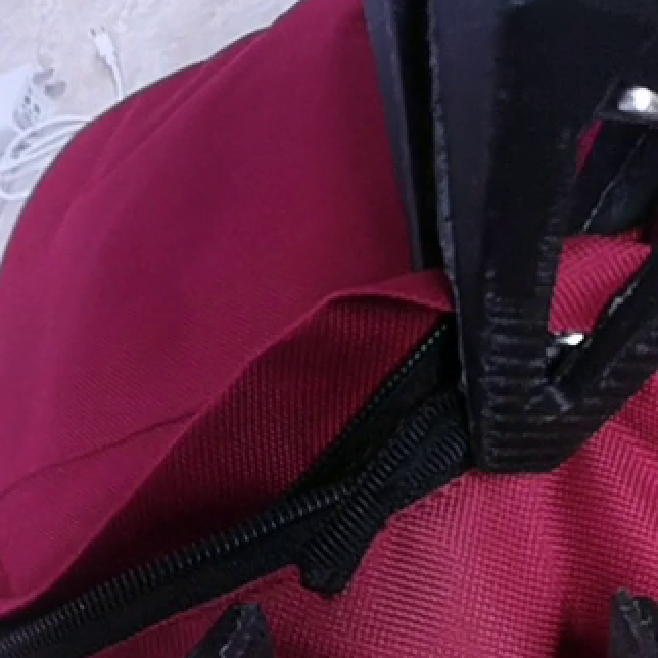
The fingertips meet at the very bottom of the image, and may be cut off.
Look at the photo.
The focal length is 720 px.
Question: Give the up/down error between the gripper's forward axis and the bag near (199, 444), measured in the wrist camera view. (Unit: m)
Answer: up by 0.018 meters

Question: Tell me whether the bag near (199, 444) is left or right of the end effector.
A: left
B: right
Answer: A: left

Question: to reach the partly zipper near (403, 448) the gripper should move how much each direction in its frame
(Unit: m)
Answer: left by 0.005 meters / up by 0.018 meters / forward by 0.021 meters

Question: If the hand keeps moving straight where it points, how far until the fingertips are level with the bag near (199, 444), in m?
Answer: 0.020 meters

